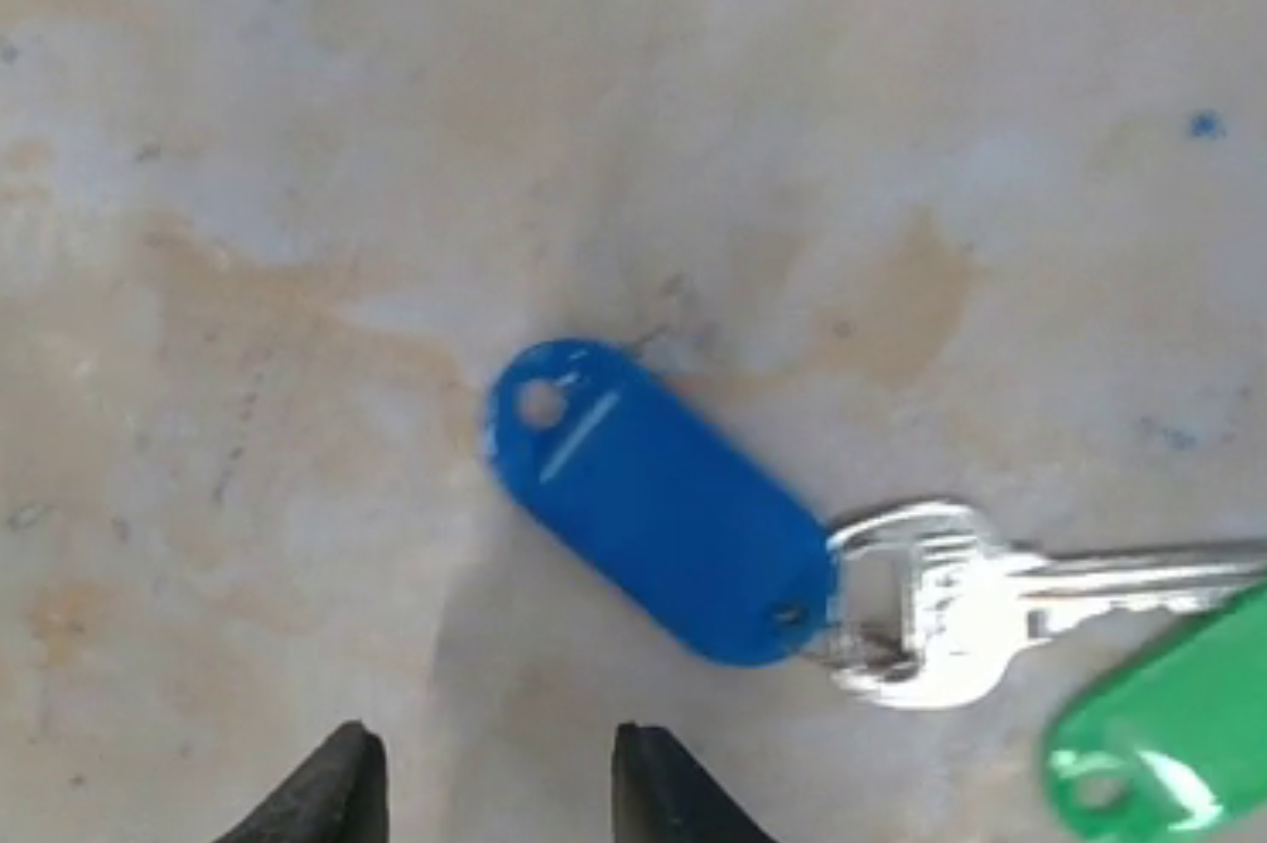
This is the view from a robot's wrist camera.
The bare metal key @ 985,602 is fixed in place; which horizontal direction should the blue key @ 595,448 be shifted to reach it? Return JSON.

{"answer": "right"}

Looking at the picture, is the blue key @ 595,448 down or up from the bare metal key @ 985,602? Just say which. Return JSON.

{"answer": "up"}

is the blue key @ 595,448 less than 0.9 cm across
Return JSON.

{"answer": false}

